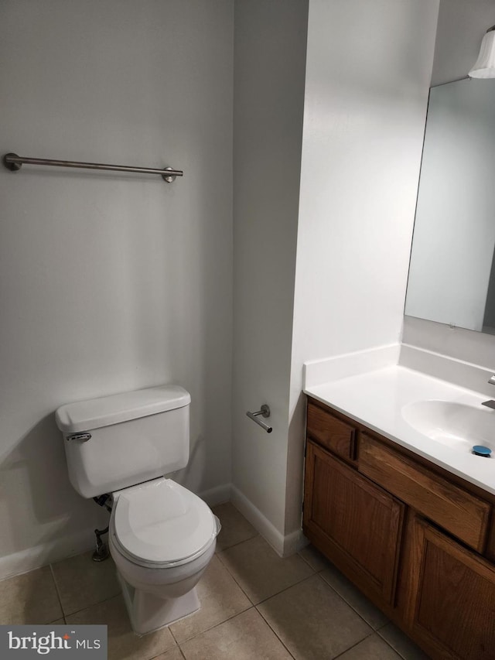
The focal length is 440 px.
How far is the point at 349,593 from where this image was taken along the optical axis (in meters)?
1.75

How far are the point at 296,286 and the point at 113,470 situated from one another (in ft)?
3.29

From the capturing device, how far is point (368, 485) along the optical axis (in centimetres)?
153

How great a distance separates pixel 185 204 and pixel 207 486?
4.54 feet

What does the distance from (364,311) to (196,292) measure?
739 mm

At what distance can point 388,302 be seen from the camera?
1.93 meters

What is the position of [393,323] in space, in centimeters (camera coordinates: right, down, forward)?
(66, -3, 198)

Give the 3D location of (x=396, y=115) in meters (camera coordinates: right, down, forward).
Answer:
(0.58, -0.83, 1.71)

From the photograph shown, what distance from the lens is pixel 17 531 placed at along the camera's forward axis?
1.79 meters

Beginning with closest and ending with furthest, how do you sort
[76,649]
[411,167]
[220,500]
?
[76,649] < [411,167] < [220,500]

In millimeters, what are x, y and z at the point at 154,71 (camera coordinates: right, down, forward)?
(-358, -993, 1689)

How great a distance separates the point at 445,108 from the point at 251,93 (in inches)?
30.0

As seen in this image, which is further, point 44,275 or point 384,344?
point 384,344

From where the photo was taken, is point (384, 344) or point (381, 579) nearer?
point (381, 579)

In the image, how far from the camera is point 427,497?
52.1 inches

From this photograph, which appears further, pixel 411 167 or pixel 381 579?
pixel 411 167

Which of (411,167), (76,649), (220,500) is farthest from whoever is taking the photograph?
(220,500)

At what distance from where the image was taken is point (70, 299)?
1697 mm

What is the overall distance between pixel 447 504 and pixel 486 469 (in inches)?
6.1

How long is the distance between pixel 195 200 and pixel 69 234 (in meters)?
0.54

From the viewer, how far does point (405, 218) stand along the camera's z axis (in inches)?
73.5

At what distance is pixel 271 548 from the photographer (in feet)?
6.50

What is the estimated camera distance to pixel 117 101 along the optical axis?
1.64m
